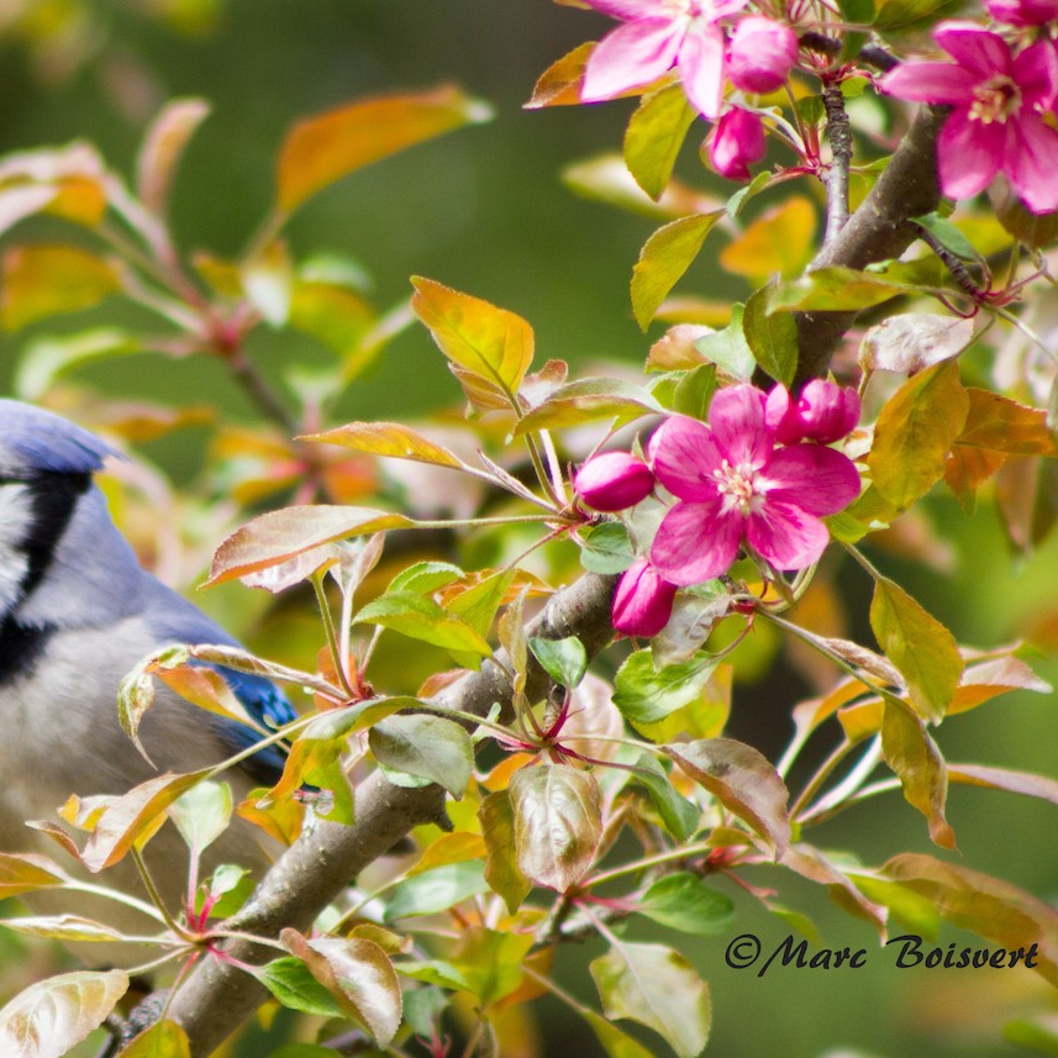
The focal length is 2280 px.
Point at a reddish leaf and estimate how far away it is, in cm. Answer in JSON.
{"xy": [364, 138], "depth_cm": 46.9}
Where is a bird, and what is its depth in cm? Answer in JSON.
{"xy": [46, 637], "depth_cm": 46.3}
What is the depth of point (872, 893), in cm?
34.9
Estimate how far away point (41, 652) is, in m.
0.46
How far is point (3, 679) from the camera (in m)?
0.46
